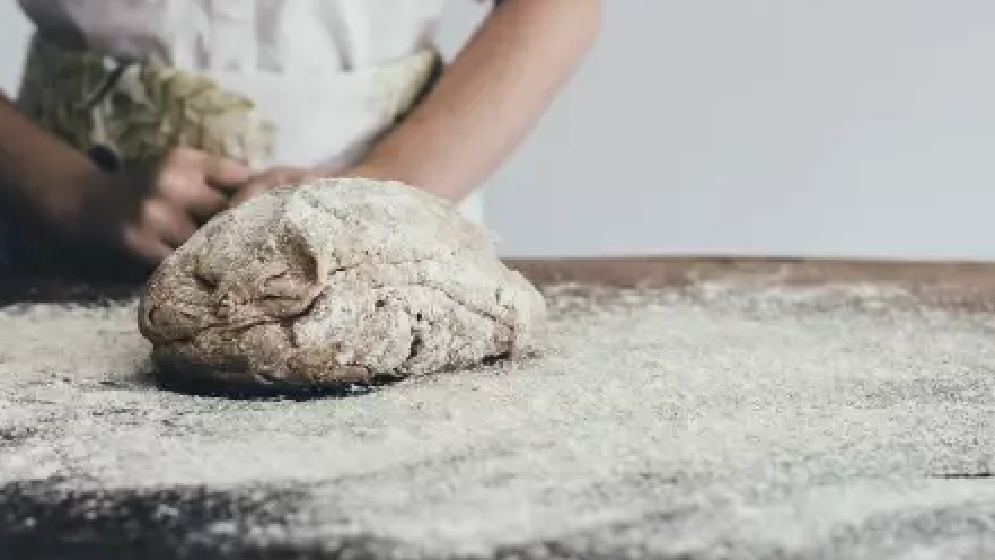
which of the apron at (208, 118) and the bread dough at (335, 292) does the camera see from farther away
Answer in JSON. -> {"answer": "apron"}
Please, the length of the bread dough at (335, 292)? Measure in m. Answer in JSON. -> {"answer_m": 0.26}
